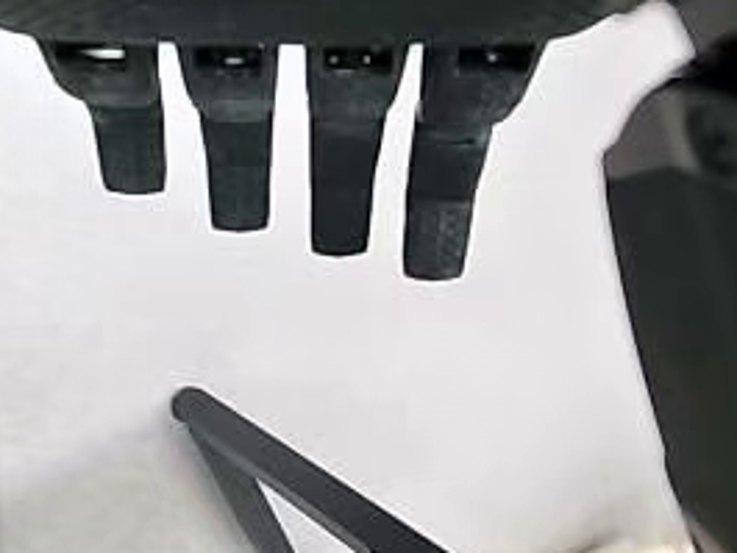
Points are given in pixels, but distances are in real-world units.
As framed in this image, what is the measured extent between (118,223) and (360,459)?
1.239 feet

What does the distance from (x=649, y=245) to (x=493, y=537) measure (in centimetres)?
104.6

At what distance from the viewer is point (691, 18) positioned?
7.1 centimetres

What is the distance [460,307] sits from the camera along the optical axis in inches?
36.83

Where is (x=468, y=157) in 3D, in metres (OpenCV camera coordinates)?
(0.017, -0.021, 0.151)

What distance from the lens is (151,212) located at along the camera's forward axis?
663 millimetres

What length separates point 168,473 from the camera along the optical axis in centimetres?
71.7

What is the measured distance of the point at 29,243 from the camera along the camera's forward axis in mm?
601

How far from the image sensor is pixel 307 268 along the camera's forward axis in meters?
0.780

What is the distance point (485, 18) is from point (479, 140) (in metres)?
0.065

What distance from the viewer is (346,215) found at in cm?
16.1

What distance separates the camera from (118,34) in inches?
3.45

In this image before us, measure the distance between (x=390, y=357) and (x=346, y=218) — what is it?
2.368 feet

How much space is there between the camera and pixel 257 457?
25.36 inches

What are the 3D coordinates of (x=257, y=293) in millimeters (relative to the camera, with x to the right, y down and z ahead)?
(-101, 15, 746)

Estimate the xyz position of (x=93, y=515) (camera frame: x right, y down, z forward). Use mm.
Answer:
(-230, 199, 675)

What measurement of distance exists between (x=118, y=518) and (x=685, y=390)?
680 millimetres
